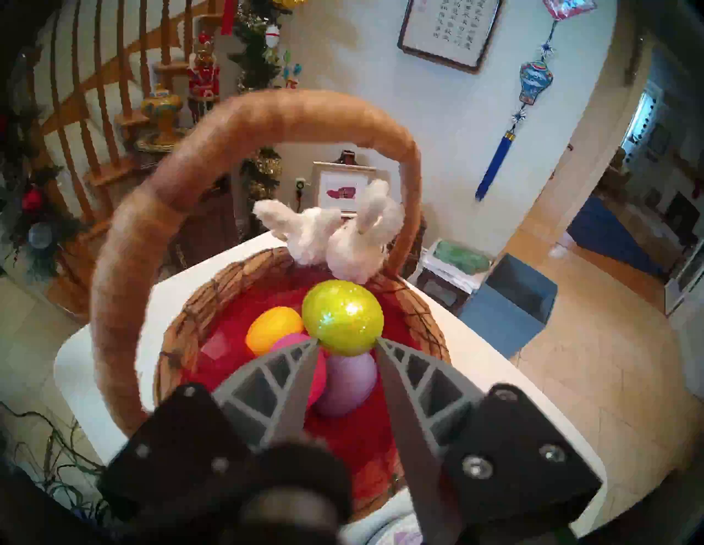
What is the distance between the camera and the glittery green egg at pixel 342,318, in m? Answer in a sentence. -> The range from the camera to the glittery green egg at pixel 342,318 is 0.112 m.
What's the depth to the point at 204,288, in m? Answer in a sentence. -> In this image, the depth of the point at 204,288 is roughly 0.222 m.
Next, the distance between the glittery green egg at pixel 342,318 and the point at 181,408. Measure in m. Answer in a sentence. -> The actual distance between the glittery green egg at pixel 342,318 and the point at 181,408 is close to 0.066 m.
I want to know how far the point at 434,307 is from the camera. Measure in m. Answer in a sentence. -> Looking through the camera, the point at 434,307 is about 0.416 m away.
